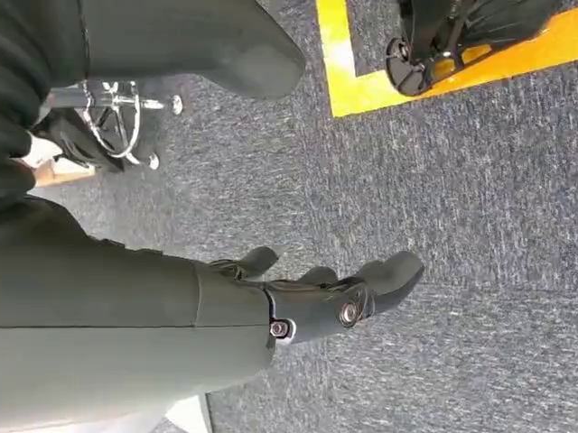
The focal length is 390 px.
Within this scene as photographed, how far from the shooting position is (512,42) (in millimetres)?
500

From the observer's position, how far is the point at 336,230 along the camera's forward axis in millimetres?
781

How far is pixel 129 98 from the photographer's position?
1130 millimetres

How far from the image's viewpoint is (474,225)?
1.953 ft

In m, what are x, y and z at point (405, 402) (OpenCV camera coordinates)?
(0.227, 0.362, 0.739)

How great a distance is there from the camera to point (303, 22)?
74.2 centimetres

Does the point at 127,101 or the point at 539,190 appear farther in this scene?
the point at 127,101

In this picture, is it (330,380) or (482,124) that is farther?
(330,380)

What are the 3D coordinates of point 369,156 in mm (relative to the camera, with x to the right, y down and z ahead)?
(147, -109, 701)

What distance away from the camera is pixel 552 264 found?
53.1 cm

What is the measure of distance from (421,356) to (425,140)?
391 millimetres

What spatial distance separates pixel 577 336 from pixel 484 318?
0.417ft

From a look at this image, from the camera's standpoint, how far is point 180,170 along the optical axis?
43.54 inches

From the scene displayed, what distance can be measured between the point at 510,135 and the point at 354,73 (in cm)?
28.8

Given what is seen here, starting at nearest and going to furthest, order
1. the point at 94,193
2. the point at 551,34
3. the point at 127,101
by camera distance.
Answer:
the point at 551,34, the point at 127,101, the point at 94,193

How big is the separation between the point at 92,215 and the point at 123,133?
492 mm

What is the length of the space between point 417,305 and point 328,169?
30.7cm

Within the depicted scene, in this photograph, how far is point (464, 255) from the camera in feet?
2.019

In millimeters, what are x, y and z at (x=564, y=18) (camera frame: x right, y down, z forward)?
(349, -252, 472)

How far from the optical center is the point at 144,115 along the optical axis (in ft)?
3.809

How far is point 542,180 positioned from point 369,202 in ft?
0.930

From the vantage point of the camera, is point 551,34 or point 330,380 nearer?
point 551,34

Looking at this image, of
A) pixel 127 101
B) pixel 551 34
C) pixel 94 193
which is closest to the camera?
pixel 551 34
